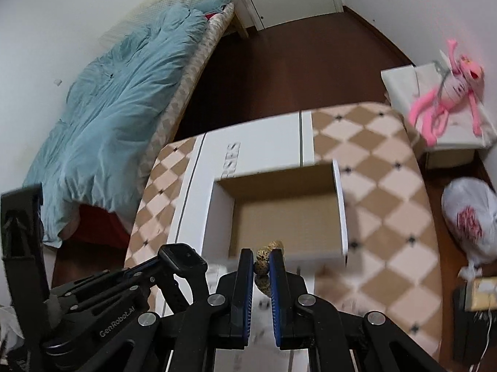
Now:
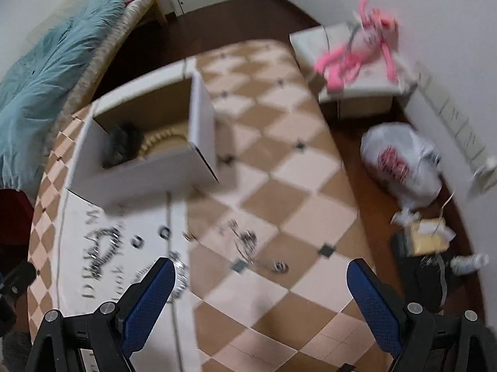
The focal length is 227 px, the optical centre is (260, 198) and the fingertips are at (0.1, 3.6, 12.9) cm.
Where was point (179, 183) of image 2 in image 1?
[312, 263]
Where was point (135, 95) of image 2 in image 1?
[270, 169]
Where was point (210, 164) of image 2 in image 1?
[347, 258]
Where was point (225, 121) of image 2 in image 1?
[350, 202]
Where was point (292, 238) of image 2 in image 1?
[394, 316]
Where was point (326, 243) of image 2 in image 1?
[416, 321]
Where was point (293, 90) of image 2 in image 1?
[408, 176]
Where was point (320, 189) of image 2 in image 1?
[421, 281]
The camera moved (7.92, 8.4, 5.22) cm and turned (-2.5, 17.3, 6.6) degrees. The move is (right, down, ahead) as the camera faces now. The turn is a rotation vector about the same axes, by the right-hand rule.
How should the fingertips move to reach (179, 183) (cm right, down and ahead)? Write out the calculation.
In image 1: (312, 263)
Lens distortion: too large to triangulate
Estimated depth ≈ 23.8 cm
Right of the camera ≈ -8.9 cm
Down from the camera ≈ -1.6 cm
From the fingertips = (right, down, depth) - fingertips = (-8.9, -1.6, 23.8) - (0.1, 3.6, 12.9) = (-9.0, -5.2, 10.9) cm
Between the fingers? no
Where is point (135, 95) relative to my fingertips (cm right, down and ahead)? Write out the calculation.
In image 1: (270, 169)
Lens distortion: too large to triangulate
Estimated depth ≈ 24.0 cm
Right of the camera ≈ -16.3 cm
Down from the camera ≈ -13.4 cm
From the fingertips = (right, down, depth) - fingertips = (-16.3, -13.4, 24.0) - (0.1, 3.6, 12.9) = (-16.4, -17.0, 11.1) cm
Between the fingers? no
